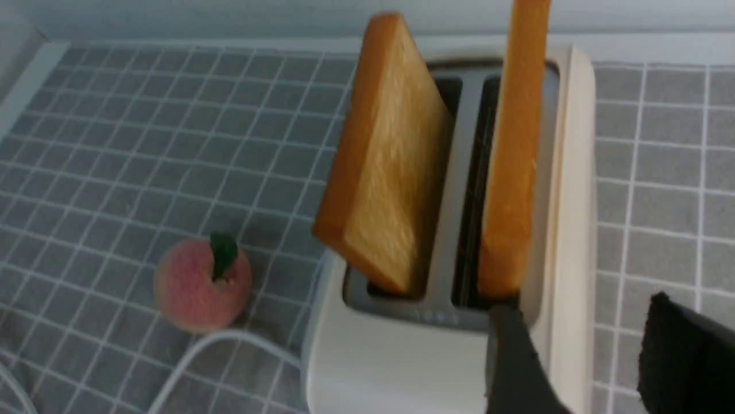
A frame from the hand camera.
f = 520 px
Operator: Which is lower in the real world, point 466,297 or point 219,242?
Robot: Point 219,242
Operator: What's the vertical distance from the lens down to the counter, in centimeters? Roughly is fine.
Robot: Roughly 38 centimetres
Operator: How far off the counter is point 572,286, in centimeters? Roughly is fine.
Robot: Roughly 15 centimetres
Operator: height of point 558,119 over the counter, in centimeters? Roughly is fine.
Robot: Roughly 16 centimetres
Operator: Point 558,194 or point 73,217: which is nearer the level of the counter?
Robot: Point 73,217
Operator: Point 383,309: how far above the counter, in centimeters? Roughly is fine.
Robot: Roughly 16 centimetres
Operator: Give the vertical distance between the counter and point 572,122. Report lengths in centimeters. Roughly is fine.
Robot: Roughly 16 centimetres
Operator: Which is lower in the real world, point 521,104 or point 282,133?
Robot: Point 282,133
